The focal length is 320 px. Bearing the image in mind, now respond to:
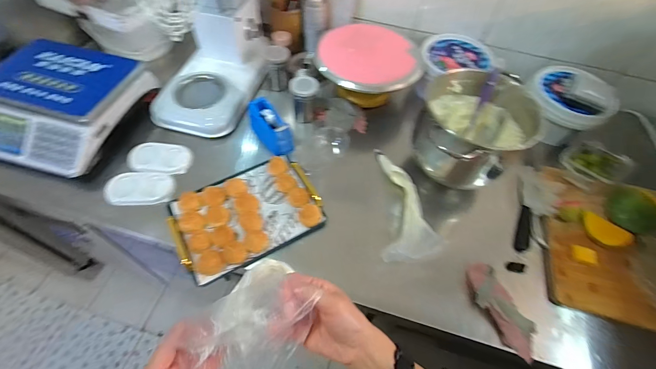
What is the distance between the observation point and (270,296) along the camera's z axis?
32.4cm

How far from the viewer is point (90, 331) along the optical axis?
1228 mm

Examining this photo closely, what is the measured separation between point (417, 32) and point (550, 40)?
1.210ft

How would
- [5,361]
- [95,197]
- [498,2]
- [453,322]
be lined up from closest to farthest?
[453,322] < [95,197] < [498,2] < [5,361]

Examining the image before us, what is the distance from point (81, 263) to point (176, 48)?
89.0cm

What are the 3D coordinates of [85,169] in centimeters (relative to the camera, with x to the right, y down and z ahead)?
(-54.0, -3.4, 70.9)

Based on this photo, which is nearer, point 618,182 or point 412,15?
point 618,182

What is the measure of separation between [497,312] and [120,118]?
93.5cm

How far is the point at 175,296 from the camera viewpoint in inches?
50.68

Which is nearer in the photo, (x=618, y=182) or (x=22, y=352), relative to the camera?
(x=618, y=182)

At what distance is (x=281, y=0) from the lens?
0.91m

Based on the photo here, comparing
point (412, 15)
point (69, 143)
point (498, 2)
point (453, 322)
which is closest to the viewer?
point (453, 322)

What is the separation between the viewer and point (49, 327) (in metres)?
1.22

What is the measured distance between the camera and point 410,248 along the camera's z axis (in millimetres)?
601

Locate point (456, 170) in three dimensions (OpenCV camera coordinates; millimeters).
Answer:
(289, -31, 714)

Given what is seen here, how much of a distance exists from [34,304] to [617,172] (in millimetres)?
1975

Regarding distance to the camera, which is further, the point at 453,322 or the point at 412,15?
the point at 412,15

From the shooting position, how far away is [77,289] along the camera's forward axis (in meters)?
1.29

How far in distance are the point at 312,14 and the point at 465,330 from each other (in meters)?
0.91

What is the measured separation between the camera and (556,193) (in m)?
0.75

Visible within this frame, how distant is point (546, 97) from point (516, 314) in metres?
0.56

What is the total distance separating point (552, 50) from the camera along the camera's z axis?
914mm

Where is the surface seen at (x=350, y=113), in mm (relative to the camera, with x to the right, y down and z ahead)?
(61, -196, 879)
